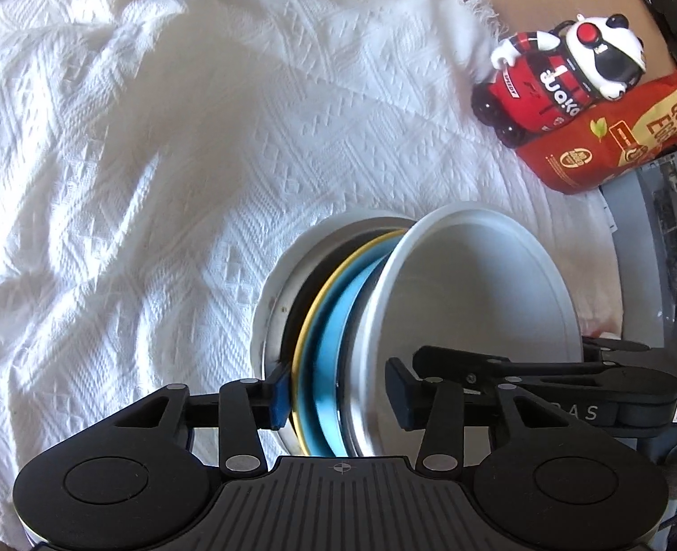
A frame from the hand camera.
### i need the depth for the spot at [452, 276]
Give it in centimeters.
16.7 centimeters

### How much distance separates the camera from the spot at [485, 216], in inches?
5.3 inches

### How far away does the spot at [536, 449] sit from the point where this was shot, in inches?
2.3 inches

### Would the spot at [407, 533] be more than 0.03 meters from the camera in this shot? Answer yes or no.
yes

